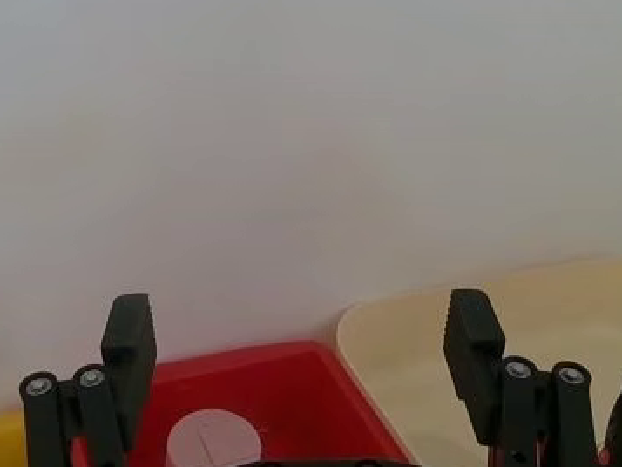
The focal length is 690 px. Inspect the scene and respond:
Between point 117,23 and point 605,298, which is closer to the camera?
point 117,23

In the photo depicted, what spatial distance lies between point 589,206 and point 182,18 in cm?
41.9

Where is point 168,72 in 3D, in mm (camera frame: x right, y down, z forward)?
(-68, -77, 327)

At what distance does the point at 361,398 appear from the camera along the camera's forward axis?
0.450m

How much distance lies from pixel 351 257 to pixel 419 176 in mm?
71

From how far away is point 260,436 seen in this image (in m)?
0.476

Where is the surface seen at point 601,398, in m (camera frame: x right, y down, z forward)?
(0.256, 0.145, 0.608)

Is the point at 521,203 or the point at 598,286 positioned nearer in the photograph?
the point at 521,203

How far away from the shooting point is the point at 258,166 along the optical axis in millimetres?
386

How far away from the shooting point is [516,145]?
1.672 feet

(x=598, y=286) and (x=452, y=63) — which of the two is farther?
(x=598, y=286)

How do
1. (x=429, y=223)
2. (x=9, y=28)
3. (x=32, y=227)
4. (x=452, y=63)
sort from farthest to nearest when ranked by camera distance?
(x=429, y=223)
(x=452, y=63)
(x=32, y=227)
(x=9, y=28)

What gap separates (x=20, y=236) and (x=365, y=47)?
210 millimetres

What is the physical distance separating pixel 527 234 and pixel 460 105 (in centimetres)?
16.9

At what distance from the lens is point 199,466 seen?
0.356m

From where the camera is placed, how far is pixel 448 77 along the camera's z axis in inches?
17.18

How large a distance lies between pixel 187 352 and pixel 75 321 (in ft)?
0.276

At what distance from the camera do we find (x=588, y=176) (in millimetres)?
580

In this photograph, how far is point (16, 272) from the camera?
0.335 meters

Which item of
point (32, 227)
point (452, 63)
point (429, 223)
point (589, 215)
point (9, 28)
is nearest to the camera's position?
point (9, 28)

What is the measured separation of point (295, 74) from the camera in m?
0.370

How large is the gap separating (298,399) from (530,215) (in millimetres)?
244

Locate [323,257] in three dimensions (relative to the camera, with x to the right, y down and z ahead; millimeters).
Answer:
(8, 16, 452)
